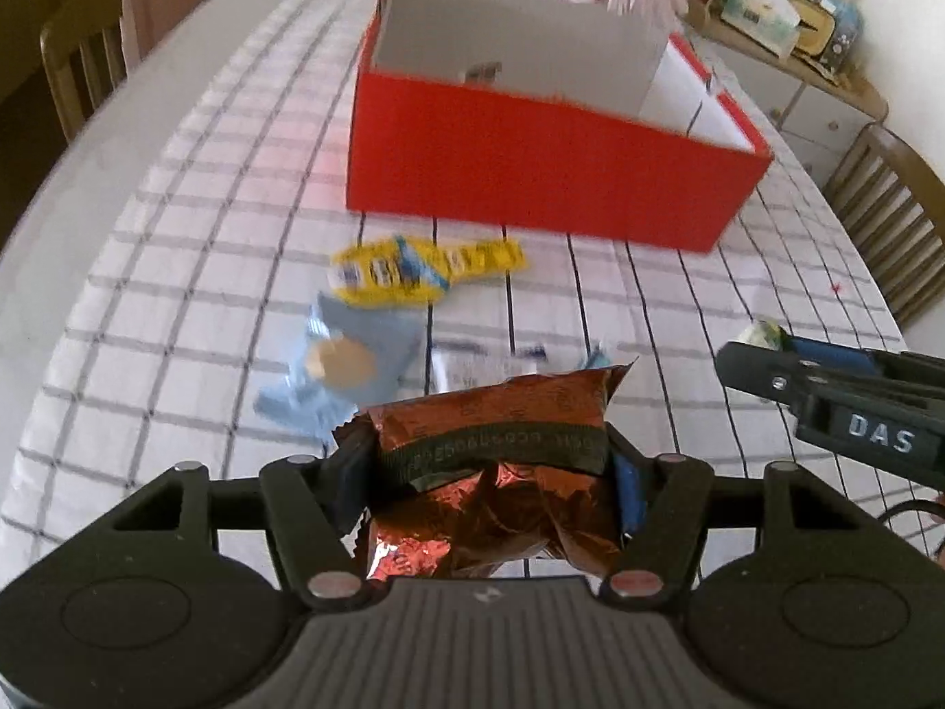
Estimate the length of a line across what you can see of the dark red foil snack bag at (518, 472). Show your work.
Actual span: about 5.3 cm
Edges: (378, 475), (603, 471)
Span in pixels = sqrt((603 - 378)^2 + (475 - 471)^2) = 225 px
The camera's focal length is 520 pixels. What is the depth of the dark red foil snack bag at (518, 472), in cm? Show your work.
Depth = focal length * actual span / span in pixels = 520 * 5.3 / 225 = 12.2 cm
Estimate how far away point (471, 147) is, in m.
0.28
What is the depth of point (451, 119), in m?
0.27
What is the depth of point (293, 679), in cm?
4.1
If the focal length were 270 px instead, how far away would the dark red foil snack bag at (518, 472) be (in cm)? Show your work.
Depth = focal length * actual span / span in pixels = 270 * 5.3 / 225 = 6.4 cm
